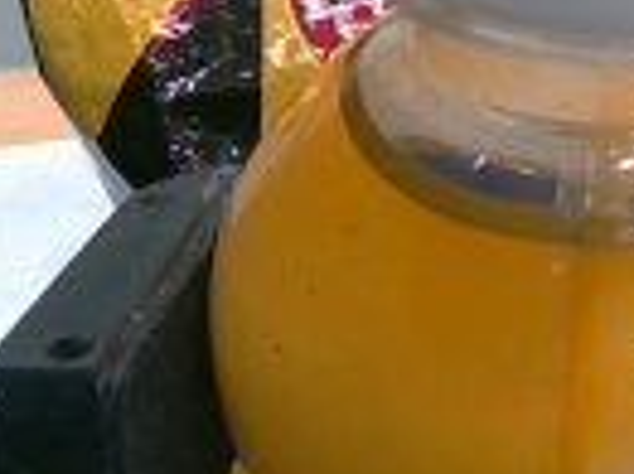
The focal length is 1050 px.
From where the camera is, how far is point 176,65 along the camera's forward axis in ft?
0.64

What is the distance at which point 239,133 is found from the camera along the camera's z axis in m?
0.20

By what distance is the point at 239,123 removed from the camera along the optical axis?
0.644ft

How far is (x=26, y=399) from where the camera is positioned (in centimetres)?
6.9
